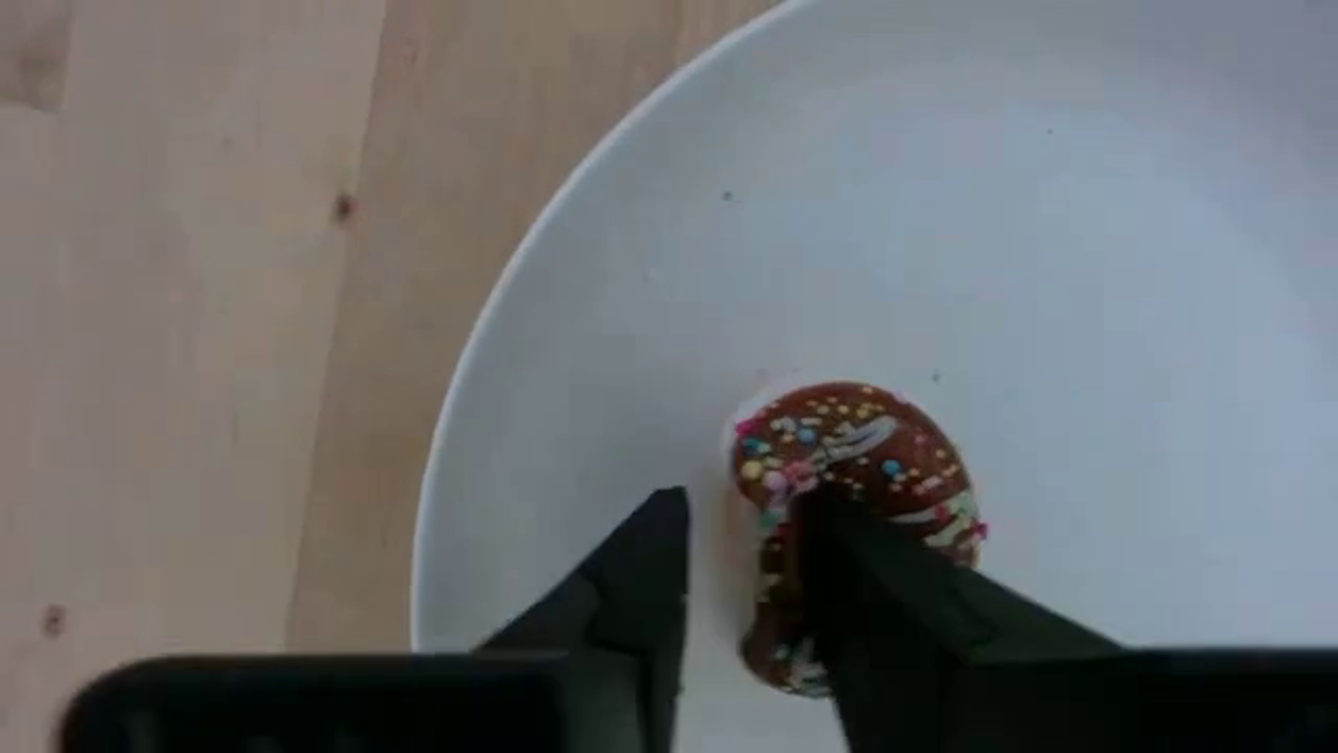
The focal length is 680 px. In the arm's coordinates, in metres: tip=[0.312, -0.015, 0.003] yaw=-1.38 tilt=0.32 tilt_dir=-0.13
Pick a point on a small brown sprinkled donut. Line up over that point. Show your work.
Small brown sprinkled donut: at (856, 482)
Where the gripper would land: (737, 501)
Error right in the picture: about 0.016 m
Error up in the picture: about 0.005 m
Picture right, in the arm's axes = (cos(yaw), sin(yaw)) = (cos(-1.38), sin(-1.38)) = (0.190, -0.982)
Picture up, in the arm's axes = (-sin(yaw), cos(yaw)) = (0.982, 0.190)
Move = error right * picture right + error up * picture up = 0.016 * (0.190, -0.982) + 0.005 * (0.982, 0.190) = (0.008, -0.015) m
New position = tip + move = (0.312, -0.015) + (0.008, -0.015) = (0.320, -0.030) m
Distance to move = sqrt(0.008^2 + (-0.015)^2) = 0.017 m
Lined up to begin with (within 0.02 m)? 0.017 < 0.02, so yes
